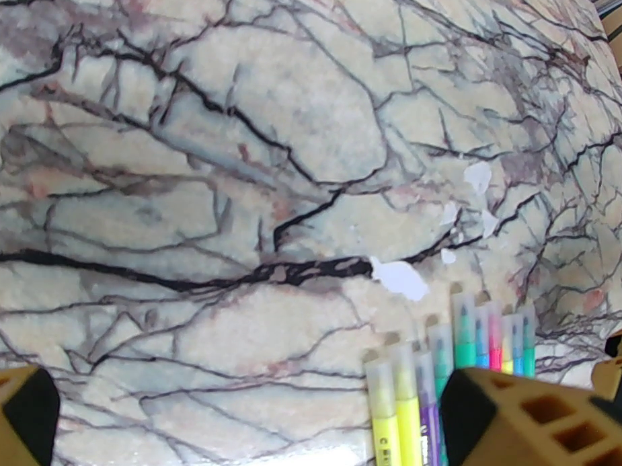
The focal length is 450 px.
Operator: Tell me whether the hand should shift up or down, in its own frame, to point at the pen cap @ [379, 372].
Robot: Down
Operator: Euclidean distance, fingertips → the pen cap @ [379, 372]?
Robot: 7 inches
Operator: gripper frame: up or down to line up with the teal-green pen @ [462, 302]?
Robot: Down
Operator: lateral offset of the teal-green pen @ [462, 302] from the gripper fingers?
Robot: Right 6 inches
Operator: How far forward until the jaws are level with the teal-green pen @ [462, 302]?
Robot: 5 inches
